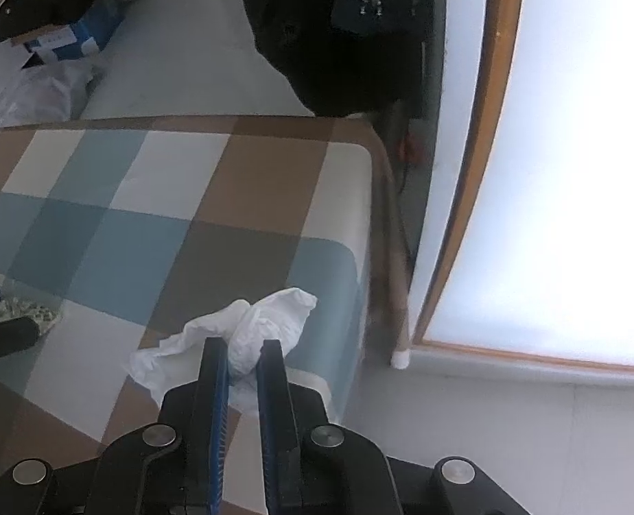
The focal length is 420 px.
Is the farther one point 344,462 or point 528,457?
point 528,457

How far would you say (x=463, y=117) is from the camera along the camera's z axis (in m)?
0.175

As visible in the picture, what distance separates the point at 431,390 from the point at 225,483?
458mm

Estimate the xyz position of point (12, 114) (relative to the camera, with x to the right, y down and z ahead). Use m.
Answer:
(-0.760, -0.365, 0.821)

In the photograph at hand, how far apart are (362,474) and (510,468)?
557 mm

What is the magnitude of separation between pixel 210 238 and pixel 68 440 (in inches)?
5.17

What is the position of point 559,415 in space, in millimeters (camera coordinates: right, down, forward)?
(362, 226, 512)

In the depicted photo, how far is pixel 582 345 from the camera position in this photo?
15.30 inches

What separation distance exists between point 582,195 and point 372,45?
0.206m

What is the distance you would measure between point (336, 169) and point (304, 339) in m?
0.094

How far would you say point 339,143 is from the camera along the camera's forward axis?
0.233m

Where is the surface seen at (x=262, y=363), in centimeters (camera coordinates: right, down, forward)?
(-1.4, 2.8, 10.8)

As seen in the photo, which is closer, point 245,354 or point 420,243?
point 245,354

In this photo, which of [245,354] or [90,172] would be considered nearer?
[245,354]

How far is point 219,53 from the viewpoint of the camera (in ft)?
3.361

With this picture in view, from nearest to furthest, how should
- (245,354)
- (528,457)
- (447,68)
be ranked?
(245,354)
(447,68)
(528,457)

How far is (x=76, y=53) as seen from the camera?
1.133 metres

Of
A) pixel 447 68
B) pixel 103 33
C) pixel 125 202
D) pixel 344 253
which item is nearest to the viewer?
pixel 447 68

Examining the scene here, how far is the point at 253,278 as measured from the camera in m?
0.201

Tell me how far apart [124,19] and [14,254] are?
1.410m

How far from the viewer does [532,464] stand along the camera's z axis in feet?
1.595

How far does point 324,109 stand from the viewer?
0.432m

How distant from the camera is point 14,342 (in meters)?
0.179
